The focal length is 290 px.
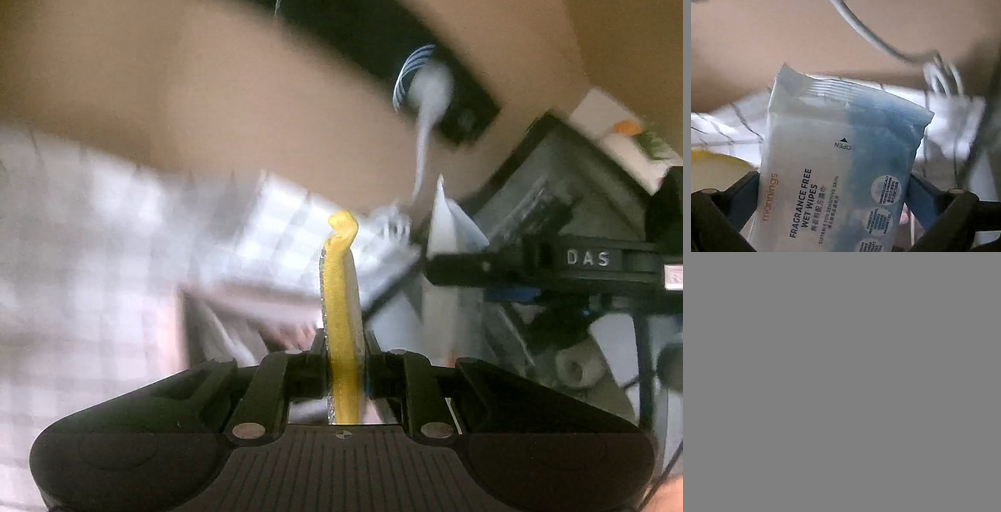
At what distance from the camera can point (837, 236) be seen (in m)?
0.11

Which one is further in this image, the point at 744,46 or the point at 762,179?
the point at 744,46

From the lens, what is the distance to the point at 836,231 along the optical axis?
0.11 metres

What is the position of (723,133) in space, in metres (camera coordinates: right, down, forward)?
(-0.171, 0.012, 0.387)

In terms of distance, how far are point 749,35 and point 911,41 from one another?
16.9 centimetres

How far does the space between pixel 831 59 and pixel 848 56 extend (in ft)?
0.06

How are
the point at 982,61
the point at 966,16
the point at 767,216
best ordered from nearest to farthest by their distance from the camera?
the point at 767,216, the point at 966,16, the point at 982,61

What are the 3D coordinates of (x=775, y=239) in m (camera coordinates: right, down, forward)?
(-0.029, 0.047, 0.113)

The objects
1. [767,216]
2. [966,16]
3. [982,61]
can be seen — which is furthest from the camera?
[982,61]

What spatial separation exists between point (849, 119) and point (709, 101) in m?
0.32

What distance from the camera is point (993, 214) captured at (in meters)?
0.08

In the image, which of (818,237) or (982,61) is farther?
(982,61)

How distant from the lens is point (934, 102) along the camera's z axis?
10.89 inches

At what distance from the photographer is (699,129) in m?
0.39

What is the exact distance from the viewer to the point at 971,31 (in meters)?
0.27

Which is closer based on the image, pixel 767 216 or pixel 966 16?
pixel 767 216

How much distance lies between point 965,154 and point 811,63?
217 millimetres

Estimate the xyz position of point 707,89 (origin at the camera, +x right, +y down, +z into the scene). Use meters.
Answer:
(-0.182, -0.047, 0.357)

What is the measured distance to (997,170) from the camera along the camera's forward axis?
0.24 metres

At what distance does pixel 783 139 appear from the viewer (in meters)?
0.12

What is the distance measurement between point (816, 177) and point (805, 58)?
220 mm

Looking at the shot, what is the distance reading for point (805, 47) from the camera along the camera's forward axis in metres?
0.30

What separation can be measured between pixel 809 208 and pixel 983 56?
0.873 ft
